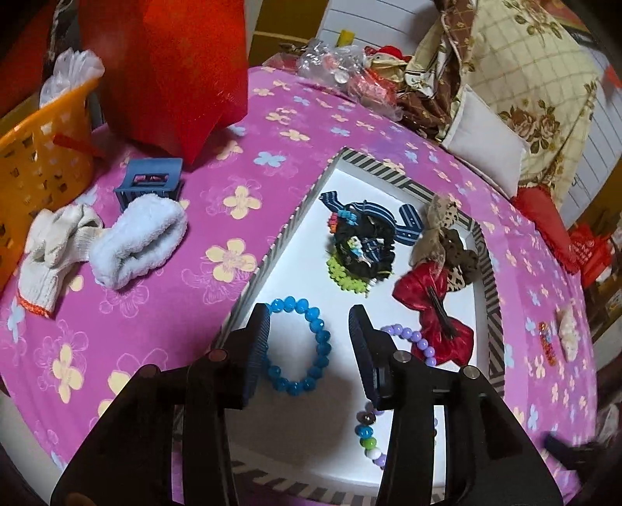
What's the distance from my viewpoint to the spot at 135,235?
~13.4 cm.
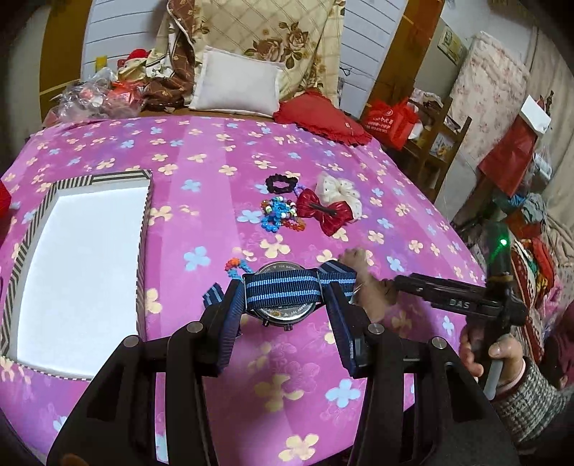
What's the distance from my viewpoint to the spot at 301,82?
~94.8 cm.
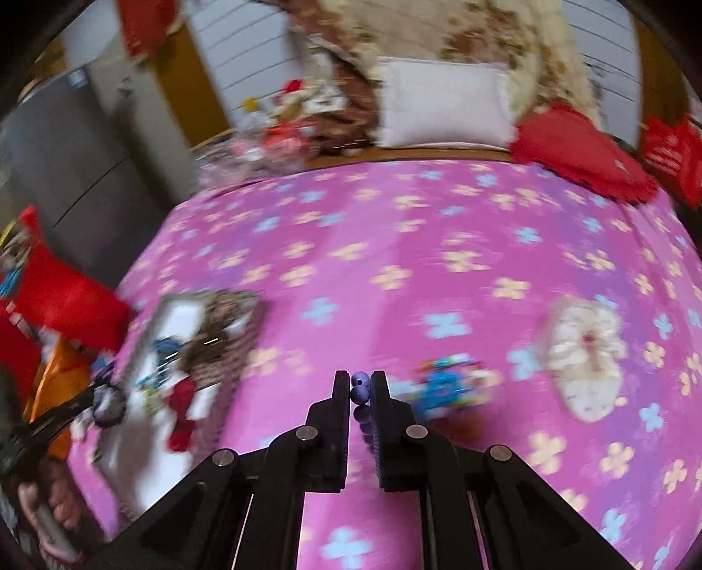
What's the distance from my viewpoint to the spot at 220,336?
~30.6 cm.
